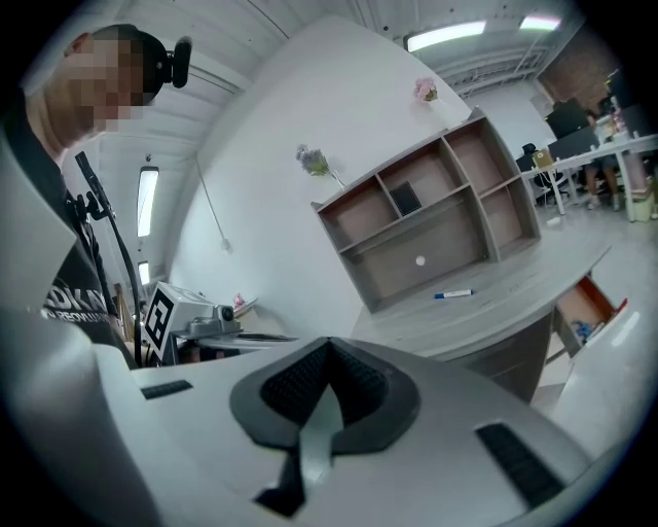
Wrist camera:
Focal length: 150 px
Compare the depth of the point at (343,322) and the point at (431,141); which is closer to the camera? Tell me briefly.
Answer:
It looks like the point at (431,141) is nearer.
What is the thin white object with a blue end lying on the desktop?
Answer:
It is a marker pen.
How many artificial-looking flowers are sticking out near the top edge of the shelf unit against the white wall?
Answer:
There are two flowers near the top of the shelf unit.
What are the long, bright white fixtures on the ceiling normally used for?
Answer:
Lighting the room
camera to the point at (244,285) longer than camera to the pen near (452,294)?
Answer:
Yep
